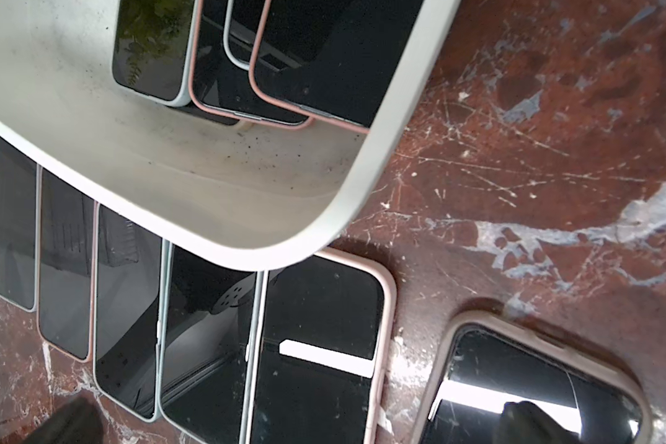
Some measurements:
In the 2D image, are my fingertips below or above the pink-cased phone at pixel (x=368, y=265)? The fingertips appear below the pink-cased phone at pixel (x=368, y=265) in the 2D image.
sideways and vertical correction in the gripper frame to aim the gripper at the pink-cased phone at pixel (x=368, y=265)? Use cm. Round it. Go 3 cm to the right and 4 cm down.
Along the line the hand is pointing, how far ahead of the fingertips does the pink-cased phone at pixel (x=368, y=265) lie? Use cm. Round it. About 11 cm, forward only.
